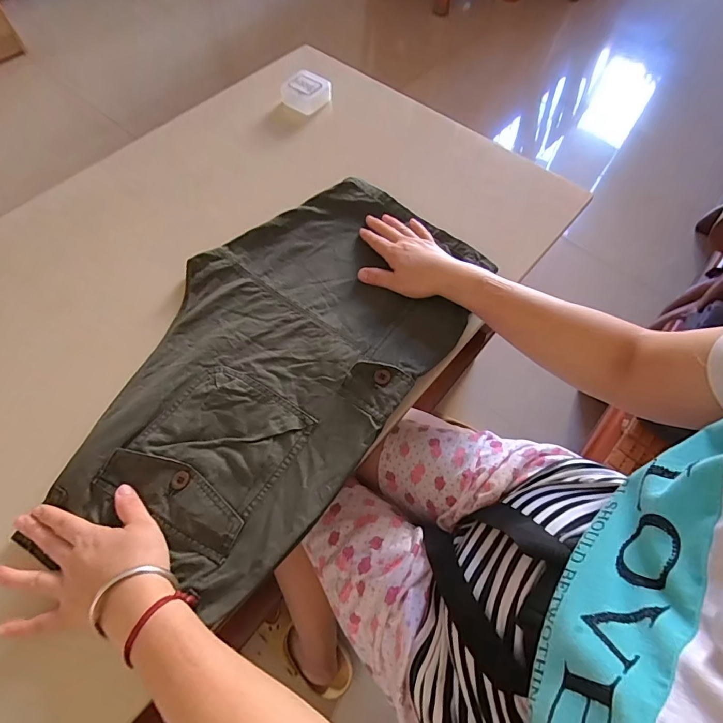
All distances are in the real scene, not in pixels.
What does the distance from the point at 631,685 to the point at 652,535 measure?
8.8 cm

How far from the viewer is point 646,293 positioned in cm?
117.4

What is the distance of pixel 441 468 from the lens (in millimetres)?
501

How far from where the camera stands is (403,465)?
52.6 cm

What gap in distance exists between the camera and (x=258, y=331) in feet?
1.587

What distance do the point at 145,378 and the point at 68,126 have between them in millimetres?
2189

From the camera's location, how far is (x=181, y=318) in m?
0.482

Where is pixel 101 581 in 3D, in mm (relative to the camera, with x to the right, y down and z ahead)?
(-211, 178, 334)

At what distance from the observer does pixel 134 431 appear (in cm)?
41.7

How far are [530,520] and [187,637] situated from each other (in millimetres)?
278

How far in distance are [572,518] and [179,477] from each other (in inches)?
13.90

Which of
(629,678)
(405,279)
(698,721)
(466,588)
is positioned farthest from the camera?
(405,279)

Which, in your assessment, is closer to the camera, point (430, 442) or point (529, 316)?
point (529, 316)

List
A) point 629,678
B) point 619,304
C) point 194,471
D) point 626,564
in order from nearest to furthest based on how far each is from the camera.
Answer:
point 629,678 < point 626,564 < point 194,471 < point 619,304

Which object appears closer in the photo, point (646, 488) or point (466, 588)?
point (646, 488)

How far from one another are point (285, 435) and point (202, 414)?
0.092m

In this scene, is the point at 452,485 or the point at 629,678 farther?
the point at 452,485

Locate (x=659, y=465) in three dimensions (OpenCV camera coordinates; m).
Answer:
(0.201, 0.070, 0.277)

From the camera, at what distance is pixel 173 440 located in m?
0.418

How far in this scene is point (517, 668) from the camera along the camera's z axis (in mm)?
283

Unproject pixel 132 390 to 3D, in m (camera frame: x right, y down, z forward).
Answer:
(-0.245, 0.031, 0.440)

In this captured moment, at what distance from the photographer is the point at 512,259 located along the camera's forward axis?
42.47 inches

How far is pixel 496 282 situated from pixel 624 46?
2.486 metres
